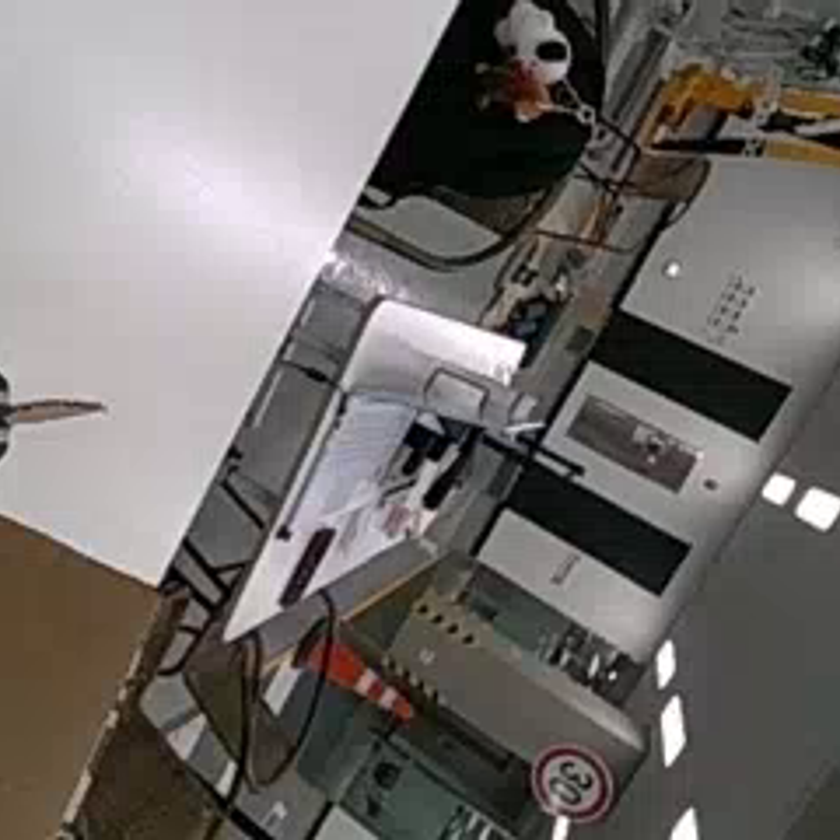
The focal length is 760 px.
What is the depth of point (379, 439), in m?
1.33
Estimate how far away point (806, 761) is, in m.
4.05
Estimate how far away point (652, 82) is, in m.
4.82
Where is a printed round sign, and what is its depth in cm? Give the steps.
Position in the image: (572, 775)
Opposite edges: (533, 784), (610, 784)
Span in the image = 610 − 533 = 77 px
True span ≈ 43.8 cm
Distance from the camera = focal length × true span ÷ span in the image = 760 × 43.8 ÷ 77 = 432.3 cm
